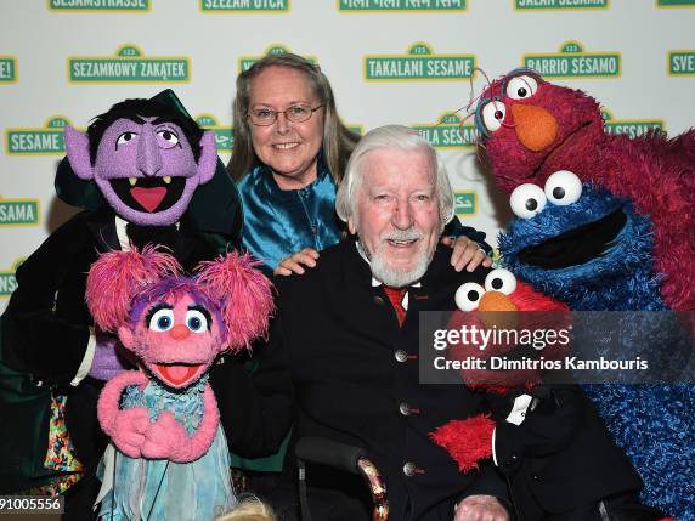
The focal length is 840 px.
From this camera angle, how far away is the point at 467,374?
213 cm

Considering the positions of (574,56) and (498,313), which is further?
(574,56)

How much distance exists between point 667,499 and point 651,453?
12cm

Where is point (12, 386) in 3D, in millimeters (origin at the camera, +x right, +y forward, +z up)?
(-1026, 2567, -387)

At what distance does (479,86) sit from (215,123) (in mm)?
1141

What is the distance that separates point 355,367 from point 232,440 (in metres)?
0.39

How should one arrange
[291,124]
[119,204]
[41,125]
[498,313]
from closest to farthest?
[498,313] → [119,204] → [291,124] → [41,125]

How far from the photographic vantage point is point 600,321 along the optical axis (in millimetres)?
2002

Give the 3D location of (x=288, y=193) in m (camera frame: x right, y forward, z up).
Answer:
(-0.21, 3.02, 0.24)

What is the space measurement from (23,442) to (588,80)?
2656 mm

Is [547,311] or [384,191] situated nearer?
[547,311]

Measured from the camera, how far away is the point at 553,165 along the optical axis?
6.60 ft

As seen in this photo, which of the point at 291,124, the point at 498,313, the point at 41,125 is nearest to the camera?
the point at 498,313

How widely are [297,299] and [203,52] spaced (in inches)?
59.7

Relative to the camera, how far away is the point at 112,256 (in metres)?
2.04

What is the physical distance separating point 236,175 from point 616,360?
1.61 m

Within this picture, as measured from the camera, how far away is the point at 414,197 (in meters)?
2.39

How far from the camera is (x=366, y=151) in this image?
2455mm

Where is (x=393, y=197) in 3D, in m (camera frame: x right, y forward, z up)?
(0.13, 2.39, 0.18)

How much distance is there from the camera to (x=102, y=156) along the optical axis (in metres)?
2.36

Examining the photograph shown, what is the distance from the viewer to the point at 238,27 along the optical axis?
3.51 meters

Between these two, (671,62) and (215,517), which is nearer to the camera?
(215,517)

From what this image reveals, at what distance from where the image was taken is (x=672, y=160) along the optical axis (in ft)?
6.58
